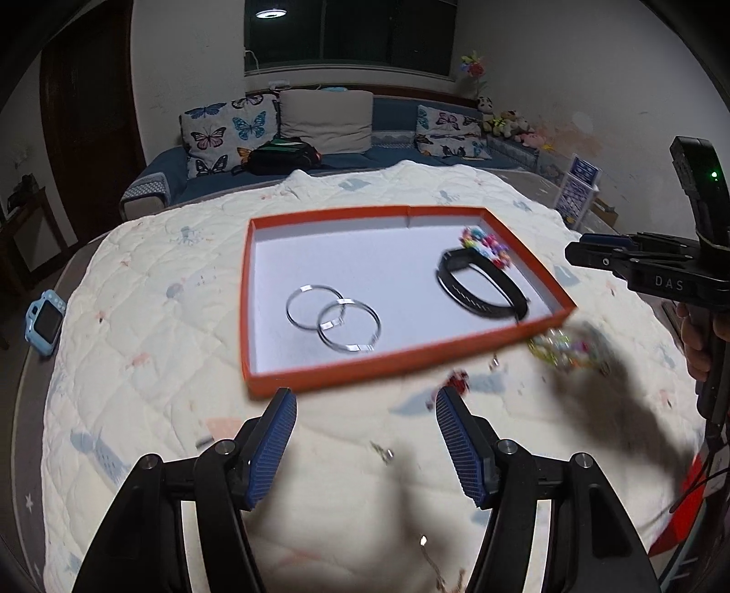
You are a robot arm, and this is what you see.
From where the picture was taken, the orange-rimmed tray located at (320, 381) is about 7 in away.
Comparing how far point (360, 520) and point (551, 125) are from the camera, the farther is point (551, 125).
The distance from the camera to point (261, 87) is 57 in.
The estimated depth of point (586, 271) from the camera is 12 in.
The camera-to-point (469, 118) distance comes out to 68 in.
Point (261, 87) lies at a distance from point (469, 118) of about 65 in.
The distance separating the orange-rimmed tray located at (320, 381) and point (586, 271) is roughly 15 in.
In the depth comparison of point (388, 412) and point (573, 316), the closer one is point (388, 412).
